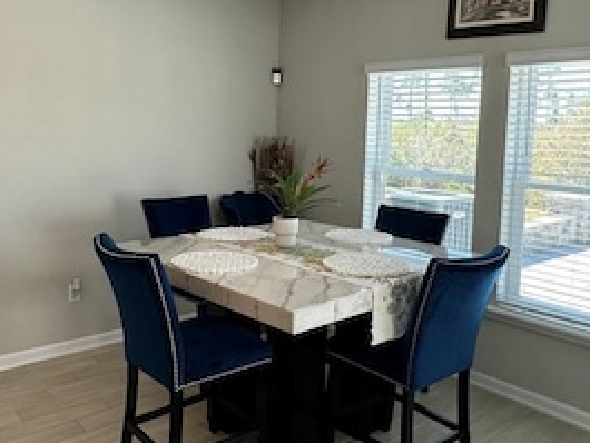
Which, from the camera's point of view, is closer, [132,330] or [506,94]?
[132,330]

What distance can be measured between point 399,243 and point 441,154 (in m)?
0.82

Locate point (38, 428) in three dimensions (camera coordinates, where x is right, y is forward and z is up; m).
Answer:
(-1.27, 2.93, -1.01)

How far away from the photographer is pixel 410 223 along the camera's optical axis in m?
3.49

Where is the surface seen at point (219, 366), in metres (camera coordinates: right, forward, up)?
(-0.30, 2.33, -0.56)

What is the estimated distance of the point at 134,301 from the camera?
2.30 meters

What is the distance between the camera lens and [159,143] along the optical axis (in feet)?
13.4

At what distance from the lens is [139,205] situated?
4059 mm

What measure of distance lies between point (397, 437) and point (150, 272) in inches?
63.3

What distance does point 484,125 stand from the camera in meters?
3.37

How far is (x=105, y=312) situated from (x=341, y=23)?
8.78 ft

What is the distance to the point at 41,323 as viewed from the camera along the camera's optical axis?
3.71m

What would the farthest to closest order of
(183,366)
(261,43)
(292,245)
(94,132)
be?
(261,43) > (94,132) > (292,245) > (183,366)

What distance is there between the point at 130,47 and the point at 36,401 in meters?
2.27

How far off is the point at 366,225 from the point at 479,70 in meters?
1.38

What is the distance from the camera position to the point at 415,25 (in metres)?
3.67

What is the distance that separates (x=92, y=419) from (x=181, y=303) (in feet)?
5.26

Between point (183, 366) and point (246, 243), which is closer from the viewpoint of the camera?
point (183, 366)

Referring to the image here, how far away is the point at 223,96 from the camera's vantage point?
4.40 meters

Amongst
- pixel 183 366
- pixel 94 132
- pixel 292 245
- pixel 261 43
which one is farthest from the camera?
pixel 261 43

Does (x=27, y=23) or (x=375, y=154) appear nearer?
(x=27, y=23)

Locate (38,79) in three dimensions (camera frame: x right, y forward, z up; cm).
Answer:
(-158, 346, 90)

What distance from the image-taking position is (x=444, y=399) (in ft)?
11.0
